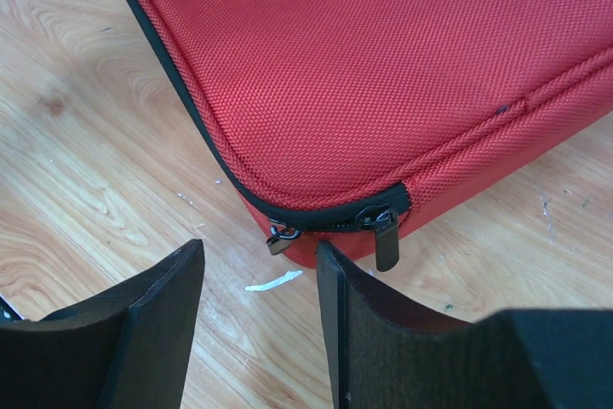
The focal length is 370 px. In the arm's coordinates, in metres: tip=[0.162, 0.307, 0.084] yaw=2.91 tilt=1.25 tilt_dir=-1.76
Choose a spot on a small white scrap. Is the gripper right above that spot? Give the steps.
Small white scrap: pixel (293, 274)
Spot straight below the gripper: (277, 279)
Gap right in the image ≈ 0.009 m
Gap up in the image ≈ 0.002 m
Image right, in the arm's axes = (cos(yaw), sin(yaw)) = (cos(2.91), sin(2.91)) = (-0.973, 0.230)
Image up, in the arm's axes = (-sin(yaw), cos(yaw)) = (-0.230, -0.973)
Move = gap right · image right + gap up · image up = 0.009 · (-0.973, 0.230) + 0.002 · (-0.230, -0.973) = (-0.009, 0.000) m
Goal = tip + move = (0.162, 0.307) + (-0.009, 0.000) = (0.153, 0.307) m
Length of the move = √((-0.009)² + 0.000²) = 0.009 m
Lined up (within 0.02 m)? 0.009 < 0.02, so yes
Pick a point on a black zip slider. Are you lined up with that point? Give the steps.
Black zip slider: pixel (375, 219)
Spot straight below the gripper: (277, 279)
Gap right in the image ≈ 0.044 m
Gap up in the image ≈ 0.004 m
Image right, in the arm's axes = (cos(yaw), sin(yaw)) = (cos(2.91), sin(2.91)) = (-0.973, 0.230)
Image up, in the arm's axes = (-sin(yaw), cos(yaw)) = (-0.230, -0.973)
Move = gap right · image right + gap up · image up = 0.044 · (-0.973, 0.230) + 0.004 · (-0.230, -0.973) = (-0.044, 0.006) m
Goal = tip + move = (0.162, 0.307) + (-0.044, 0.006) = (0.118, 0.313) m
Length of the move = √((-0.044)² + 0.006²) = 0.044 m
Lined up (within 0.02 m)? 0.044 ≥ 0.02, so no
